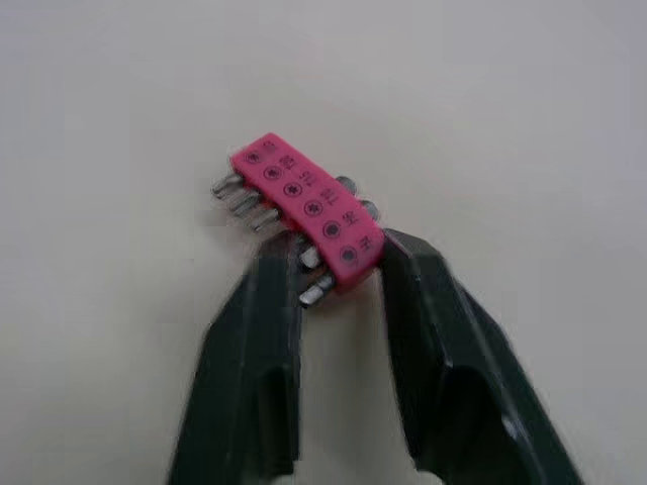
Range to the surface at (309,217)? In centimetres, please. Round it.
9cm
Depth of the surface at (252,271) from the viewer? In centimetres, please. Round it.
7cm
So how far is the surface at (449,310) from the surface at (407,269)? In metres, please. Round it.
0.01m
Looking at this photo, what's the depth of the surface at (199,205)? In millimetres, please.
107mm
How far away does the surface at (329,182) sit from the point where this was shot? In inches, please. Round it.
4in
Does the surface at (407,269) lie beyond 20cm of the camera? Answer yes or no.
no
